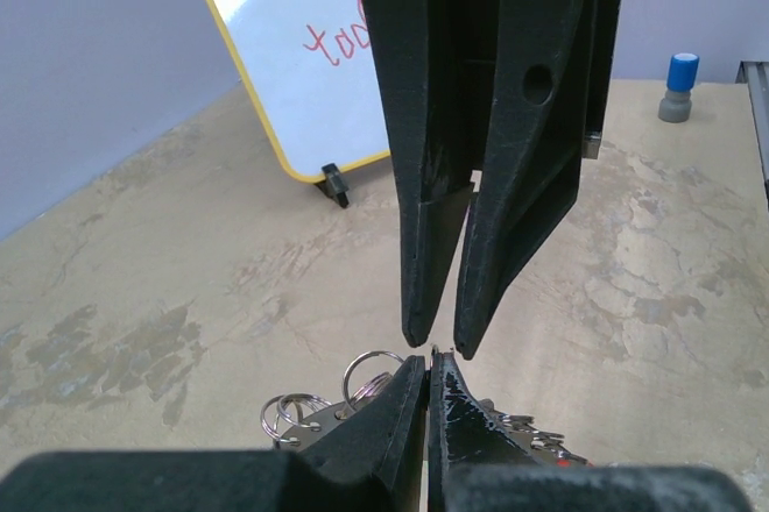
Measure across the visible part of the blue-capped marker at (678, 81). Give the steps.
Real size ≈ 6.9 cm
Edges: (672, 122), (684, 52)
Size in pixels = √((684 − 672)² + (122 − 52)²) = 71 px
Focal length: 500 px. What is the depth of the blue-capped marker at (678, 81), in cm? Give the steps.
Distance = focal length × real size / size in pixels = 500 × 6.9 / 71 = 48.6 cm
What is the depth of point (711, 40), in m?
0.608
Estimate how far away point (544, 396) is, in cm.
30.6
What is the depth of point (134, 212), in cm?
51.2
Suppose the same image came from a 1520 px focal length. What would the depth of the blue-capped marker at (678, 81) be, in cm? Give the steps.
Distance = focal length × real size / size in pixels = 1520 × 6.9 / 71 = 147.7 cm
